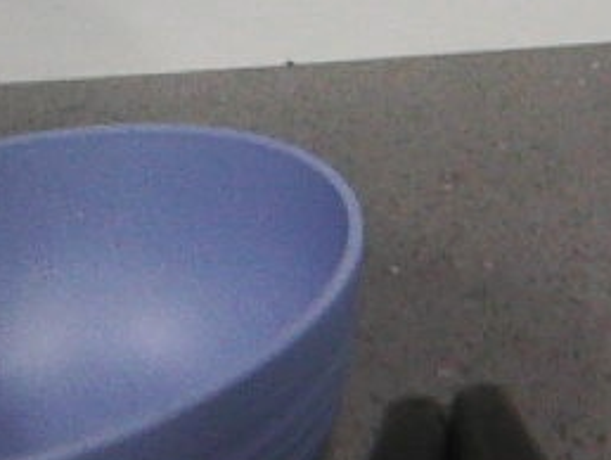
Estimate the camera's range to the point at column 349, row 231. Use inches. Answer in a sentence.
Its depth is about 9.8 in.

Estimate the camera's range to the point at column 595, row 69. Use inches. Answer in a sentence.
Its depth is about 20.2 in.

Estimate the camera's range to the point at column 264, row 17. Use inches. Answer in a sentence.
Its depth is about 22.5 in.

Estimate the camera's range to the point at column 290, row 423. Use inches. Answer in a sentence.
Its depth is about 8.8 in.

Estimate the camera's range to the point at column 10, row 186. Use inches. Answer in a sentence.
Its depth is about 12.7 in.

